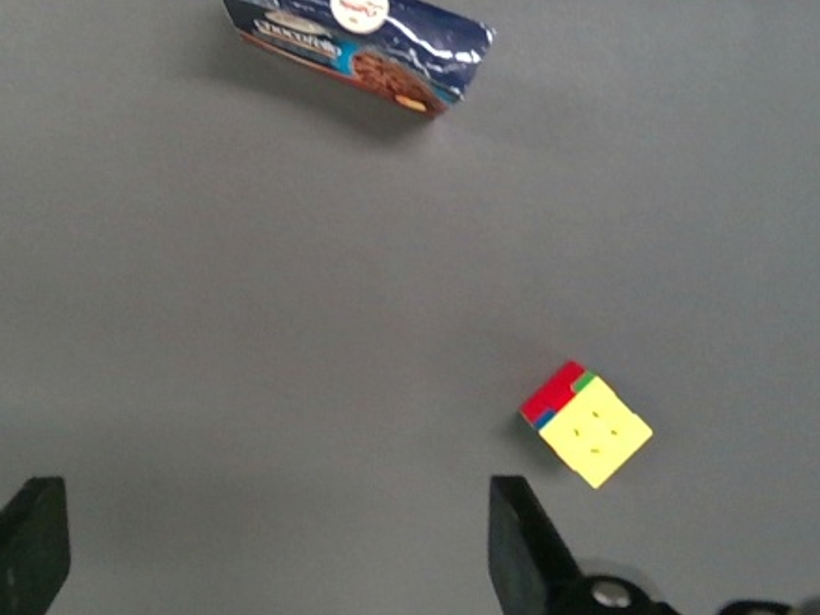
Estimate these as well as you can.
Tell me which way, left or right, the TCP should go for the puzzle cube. Right.
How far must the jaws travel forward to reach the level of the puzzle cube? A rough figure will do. About 327 millimeters.
